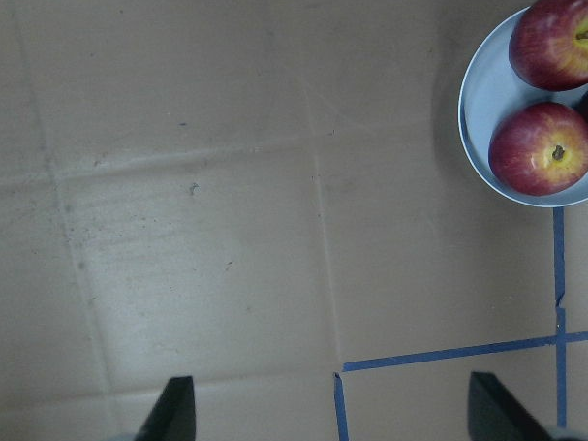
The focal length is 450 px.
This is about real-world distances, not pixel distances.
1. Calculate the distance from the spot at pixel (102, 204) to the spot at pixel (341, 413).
Roughly 328 mm in a straight line.
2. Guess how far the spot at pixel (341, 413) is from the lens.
Estimated at 480 mm.
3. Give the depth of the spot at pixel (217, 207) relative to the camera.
Somewhere near 441 mm.
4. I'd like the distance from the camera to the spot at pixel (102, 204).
About 440 mm from the camera.
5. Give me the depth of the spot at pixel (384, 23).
The spot at pixel (384, 23) sits about 413 mm away.
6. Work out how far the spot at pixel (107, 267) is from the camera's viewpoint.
I'd estimate 451 mm.
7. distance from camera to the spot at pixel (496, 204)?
The depth is 442 mm.
